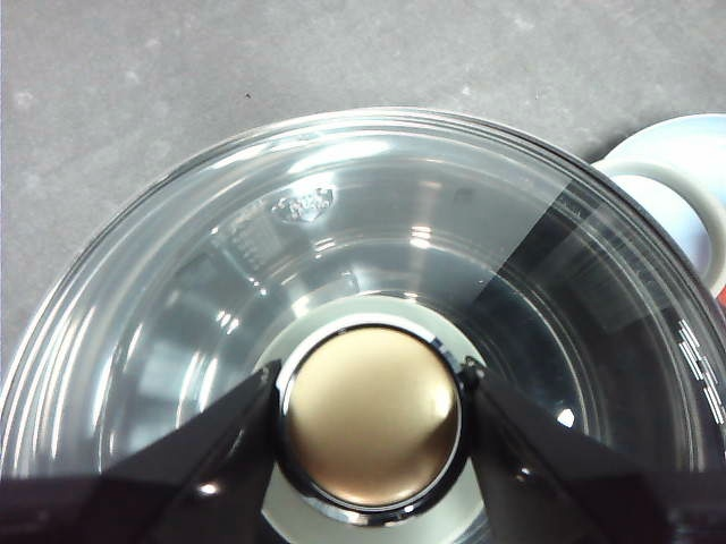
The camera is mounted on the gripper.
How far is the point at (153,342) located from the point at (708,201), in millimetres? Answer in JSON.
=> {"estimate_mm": 225}
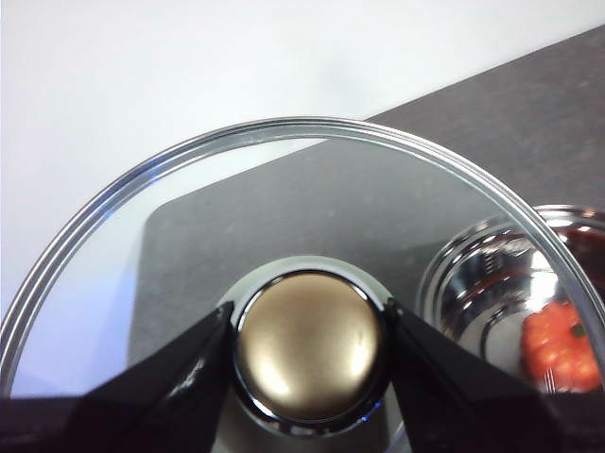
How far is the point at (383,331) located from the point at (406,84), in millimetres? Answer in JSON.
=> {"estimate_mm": 775}
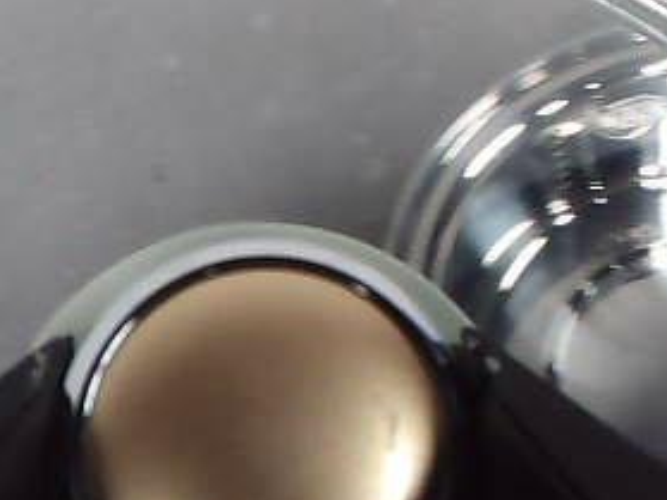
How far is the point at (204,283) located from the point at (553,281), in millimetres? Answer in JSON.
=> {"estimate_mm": 375}
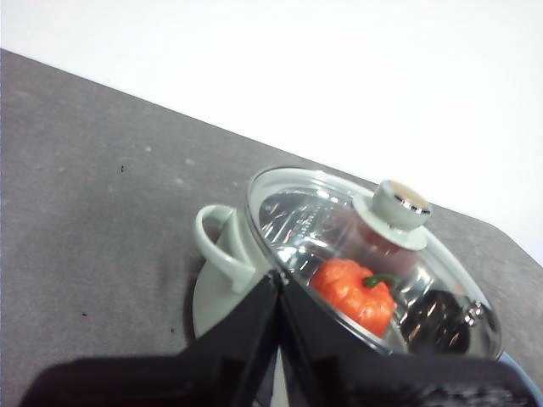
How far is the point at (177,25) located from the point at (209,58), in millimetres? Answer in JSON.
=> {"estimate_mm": 77}
